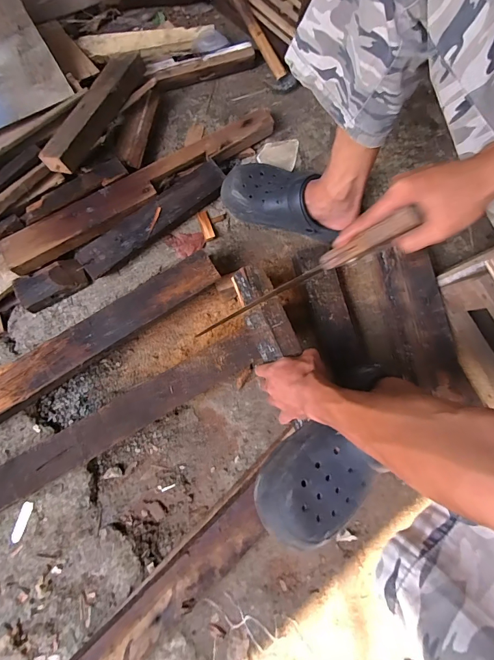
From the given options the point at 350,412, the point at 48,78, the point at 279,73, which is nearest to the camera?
the point at 350,412

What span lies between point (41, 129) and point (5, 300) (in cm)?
32.5

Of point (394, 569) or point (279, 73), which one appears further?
point (279, 73)

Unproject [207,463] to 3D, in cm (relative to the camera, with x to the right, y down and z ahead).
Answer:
(-7.3, 23.1, 69.1)

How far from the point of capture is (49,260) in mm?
653

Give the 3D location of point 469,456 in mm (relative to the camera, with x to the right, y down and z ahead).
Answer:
(149, 82, 264)

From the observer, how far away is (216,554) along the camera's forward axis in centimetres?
57.1

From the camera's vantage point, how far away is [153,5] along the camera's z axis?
72.0 cm

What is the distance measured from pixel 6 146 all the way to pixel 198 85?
0.402m

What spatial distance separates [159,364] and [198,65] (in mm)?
610

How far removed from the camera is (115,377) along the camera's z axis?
2.264 feet

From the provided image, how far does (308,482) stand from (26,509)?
0.490 meters

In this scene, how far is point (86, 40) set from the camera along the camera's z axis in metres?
0.691

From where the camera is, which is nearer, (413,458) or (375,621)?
(413,458)

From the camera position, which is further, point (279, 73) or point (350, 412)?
point (279, 73)

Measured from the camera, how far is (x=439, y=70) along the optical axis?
367 mm

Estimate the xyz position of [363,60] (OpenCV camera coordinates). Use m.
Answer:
(0.141, -0.327, 0.408)

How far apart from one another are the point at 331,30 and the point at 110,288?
0.537 metres

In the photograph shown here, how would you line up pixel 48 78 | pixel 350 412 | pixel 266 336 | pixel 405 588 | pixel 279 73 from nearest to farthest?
1. pixel 405 588
2. pixel 350 412
3. pixel 266 336
4. pixel 48 78
5. pixel 279 73

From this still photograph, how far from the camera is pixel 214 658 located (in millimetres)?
642

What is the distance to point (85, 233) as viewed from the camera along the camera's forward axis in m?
0.642

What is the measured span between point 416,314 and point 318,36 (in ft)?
1.470

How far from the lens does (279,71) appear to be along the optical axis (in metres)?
0.716
